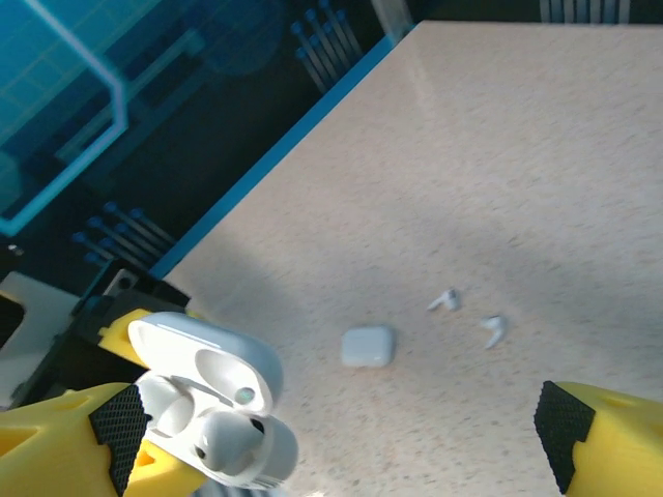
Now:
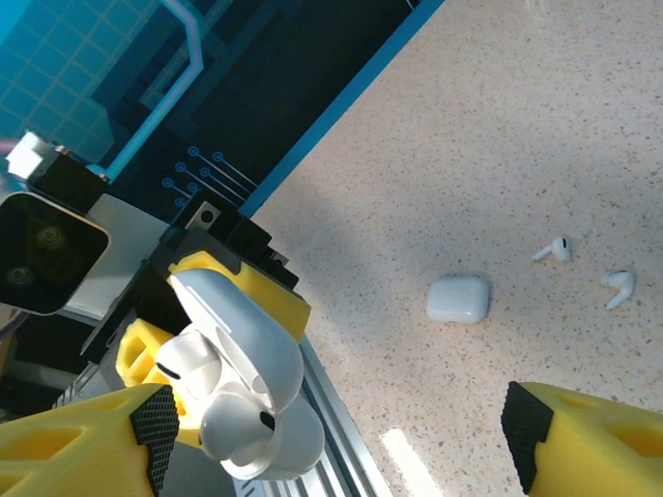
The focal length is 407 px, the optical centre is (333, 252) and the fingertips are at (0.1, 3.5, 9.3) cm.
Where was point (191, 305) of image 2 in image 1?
[164, 341]
